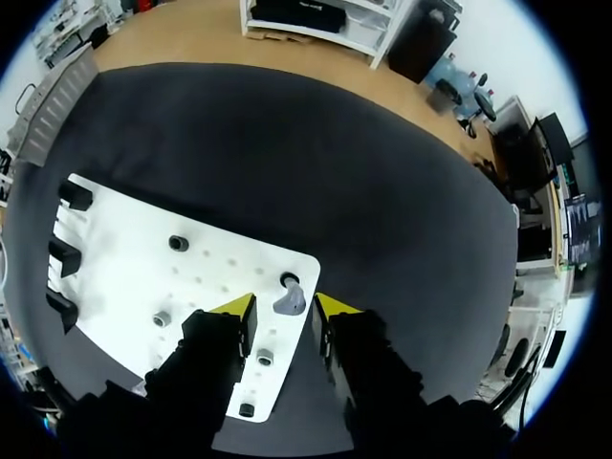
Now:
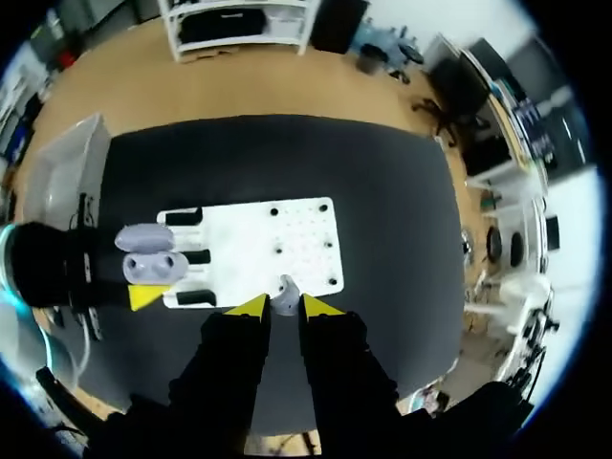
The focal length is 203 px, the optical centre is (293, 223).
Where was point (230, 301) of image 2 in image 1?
[97, 340]
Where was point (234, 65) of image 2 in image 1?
[300, 56]
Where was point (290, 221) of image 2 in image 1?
[205, 275]
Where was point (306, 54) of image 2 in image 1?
[378, 69]
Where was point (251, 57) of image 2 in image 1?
[320, 54]
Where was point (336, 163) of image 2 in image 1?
[364, 184]
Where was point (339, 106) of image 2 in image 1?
hidden
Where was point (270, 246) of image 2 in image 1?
[155, 301]
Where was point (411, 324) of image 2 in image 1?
out of view
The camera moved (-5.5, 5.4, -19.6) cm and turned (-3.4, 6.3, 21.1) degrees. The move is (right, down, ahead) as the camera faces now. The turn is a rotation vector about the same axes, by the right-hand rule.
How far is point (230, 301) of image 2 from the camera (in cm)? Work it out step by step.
In image 1: (97, 340)
Lens distortion: too large to triangulate
Depth by eye ~ 28.5 cm
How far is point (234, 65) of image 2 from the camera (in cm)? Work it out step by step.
In image 1: (300, 56)
Lens distortion: too large to triangulate
Depth by eye ~ 122.9 cm
